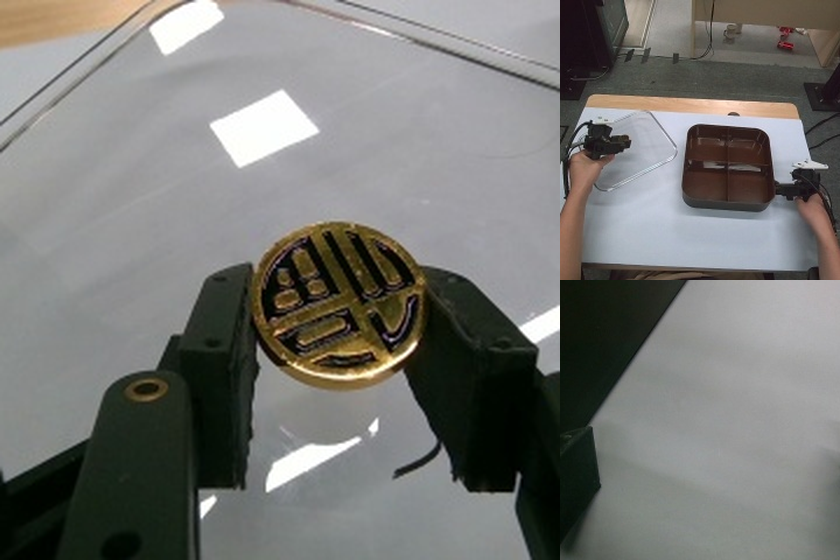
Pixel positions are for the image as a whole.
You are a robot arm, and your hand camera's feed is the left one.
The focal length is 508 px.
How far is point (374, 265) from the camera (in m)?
0.098
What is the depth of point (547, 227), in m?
0.202
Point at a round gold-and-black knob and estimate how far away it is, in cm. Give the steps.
Position in the image: (341, 302)
Edges: (253, 304), (428, 304)
Size in the image = 428 - 253 = 175 px
Real size: about 3.2 cm
Distance from the camera = focal length * real size / size in the image = 508 * 3.2 / 175 = 9.3 cm
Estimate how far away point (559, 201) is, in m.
0.209
